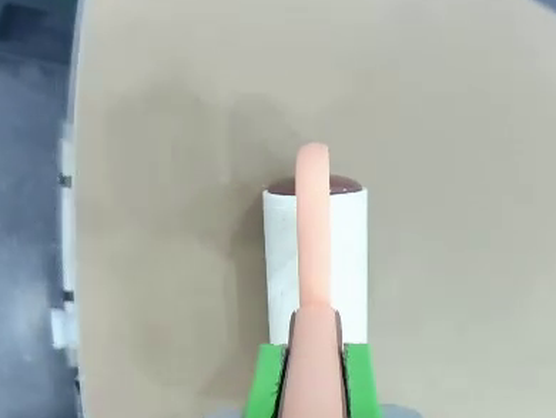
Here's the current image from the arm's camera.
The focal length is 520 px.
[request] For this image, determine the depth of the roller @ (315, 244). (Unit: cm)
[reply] 16.3cm.
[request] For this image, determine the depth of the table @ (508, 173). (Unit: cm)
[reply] 33.9cm.
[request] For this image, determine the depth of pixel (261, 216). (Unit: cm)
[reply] 24.5cm.
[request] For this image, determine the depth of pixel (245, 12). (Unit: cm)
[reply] 23.0cm.
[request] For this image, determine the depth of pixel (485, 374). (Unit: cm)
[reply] 34.8cm.
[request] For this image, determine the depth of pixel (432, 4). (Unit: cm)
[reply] 29.0cm.
